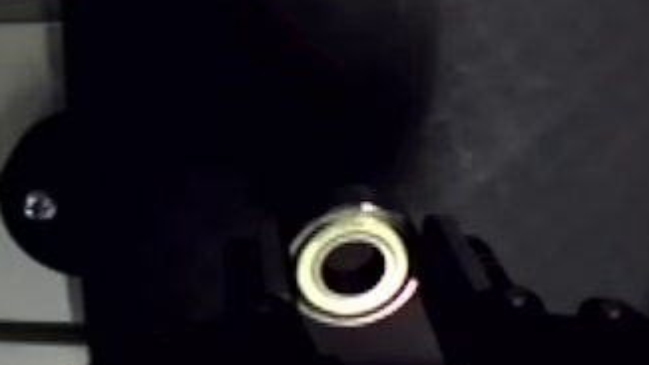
Find the distance between the bearing at pixel <357, 268> and the spot at pixel <54, 310>.
=> about 9.3 centimeters
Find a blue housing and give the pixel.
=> I don't see any blue housing in this image.
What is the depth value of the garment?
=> I can't spot any garment.
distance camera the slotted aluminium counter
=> I can't see the slotted aluminium counter here.
